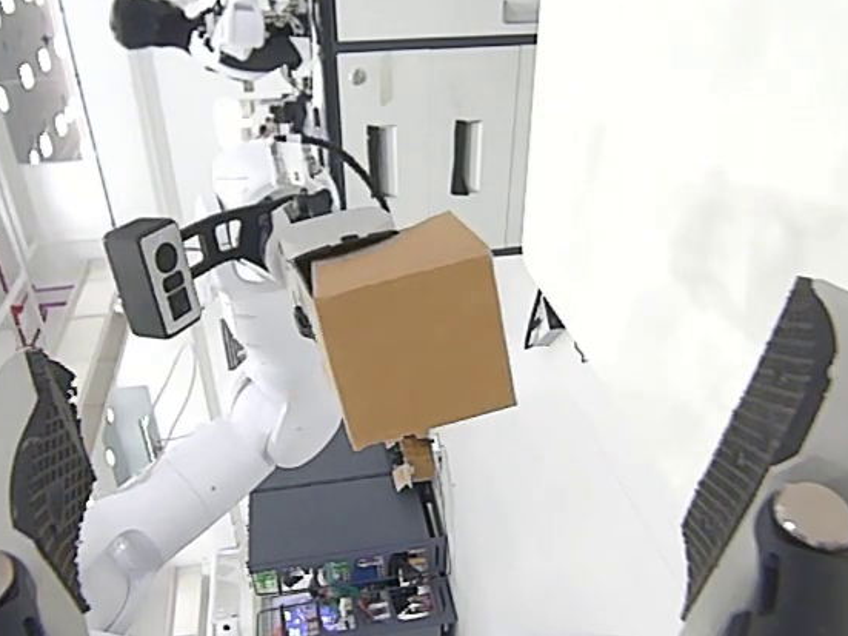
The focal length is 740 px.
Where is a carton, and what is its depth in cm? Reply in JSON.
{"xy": [417, 328], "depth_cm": 33.5}
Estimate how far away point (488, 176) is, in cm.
119.9
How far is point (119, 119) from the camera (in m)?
6.677
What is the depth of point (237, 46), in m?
2.196
